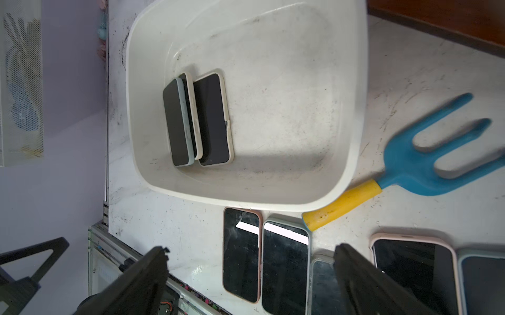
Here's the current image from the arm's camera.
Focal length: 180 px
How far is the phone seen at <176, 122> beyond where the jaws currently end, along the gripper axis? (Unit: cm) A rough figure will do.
about 26 cm
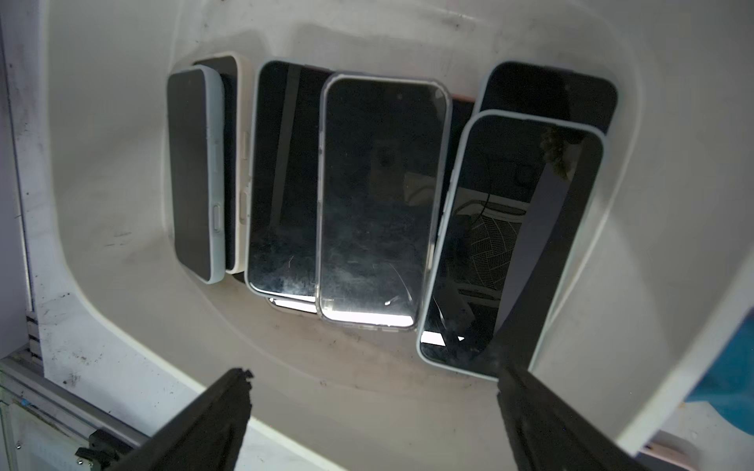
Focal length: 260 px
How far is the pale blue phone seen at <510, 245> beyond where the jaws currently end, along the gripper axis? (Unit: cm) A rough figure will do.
about 8 cm
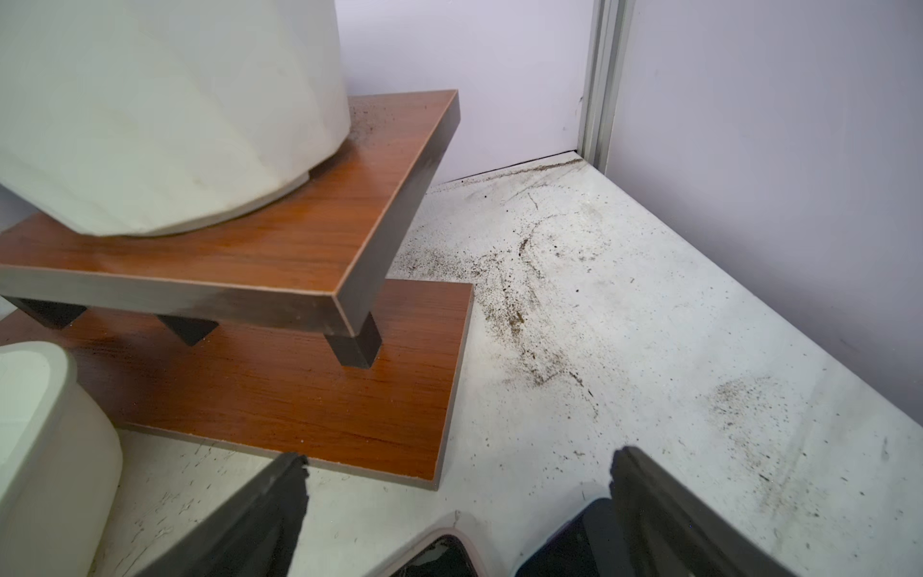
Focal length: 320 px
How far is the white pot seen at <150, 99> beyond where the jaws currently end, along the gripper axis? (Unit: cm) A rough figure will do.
about 2 cm
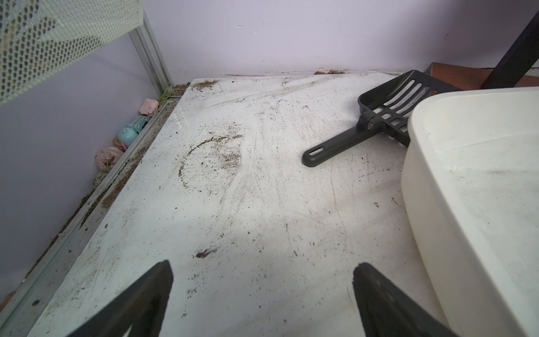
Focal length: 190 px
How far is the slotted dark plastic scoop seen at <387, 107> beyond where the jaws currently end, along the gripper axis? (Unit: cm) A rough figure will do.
about 24 cm
